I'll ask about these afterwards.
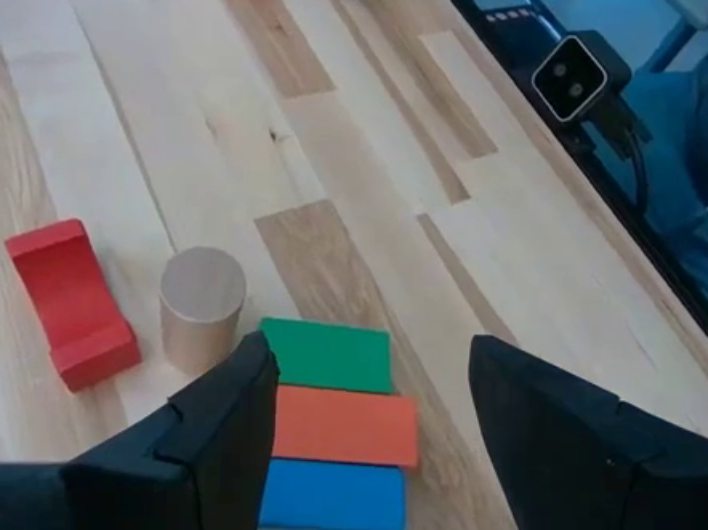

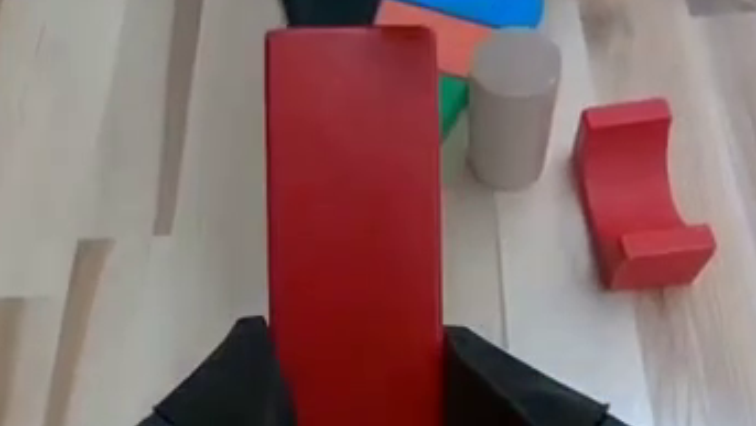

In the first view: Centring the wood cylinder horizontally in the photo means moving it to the right.
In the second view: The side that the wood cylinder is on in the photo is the right.
